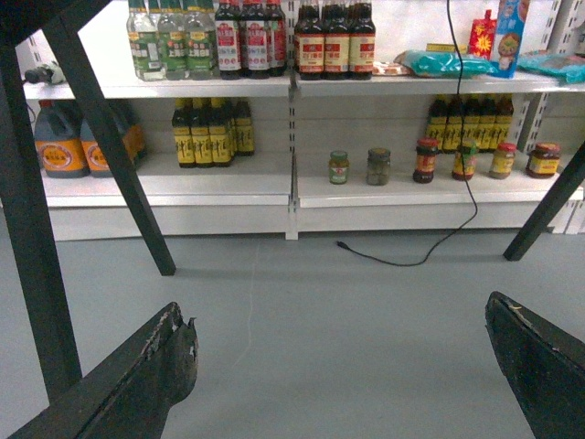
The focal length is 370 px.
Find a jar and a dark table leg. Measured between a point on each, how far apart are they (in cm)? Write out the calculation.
Jar: at (545, 157), depth ≈ 119.4 cm
Dark table leg: at (21, 183), depth ≈ 40.6 cm
Difference across the image ≈ 113.0 cm
Depth difference = 119.4 - 40.6 = 78.8 cm
Total distance = sqrt(difference across the image^2 + depth difference^2) = sqrt(113.0^2 + 78.8^2) = 137.8 cm
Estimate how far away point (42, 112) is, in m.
1.179
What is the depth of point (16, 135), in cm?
39.9
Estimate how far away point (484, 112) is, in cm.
137.9
